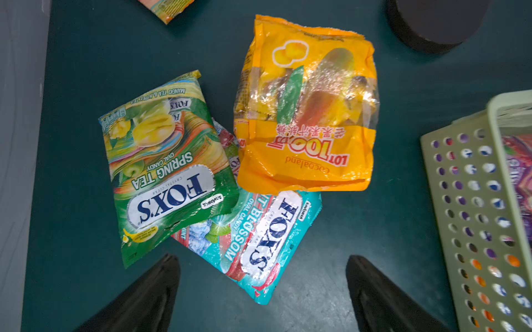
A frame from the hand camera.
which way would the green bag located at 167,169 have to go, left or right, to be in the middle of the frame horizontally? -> Right
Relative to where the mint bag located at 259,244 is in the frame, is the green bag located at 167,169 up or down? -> Up
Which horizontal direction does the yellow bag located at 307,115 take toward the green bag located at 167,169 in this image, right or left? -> Left
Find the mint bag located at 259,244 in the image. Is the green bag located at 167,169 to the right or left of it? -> Left
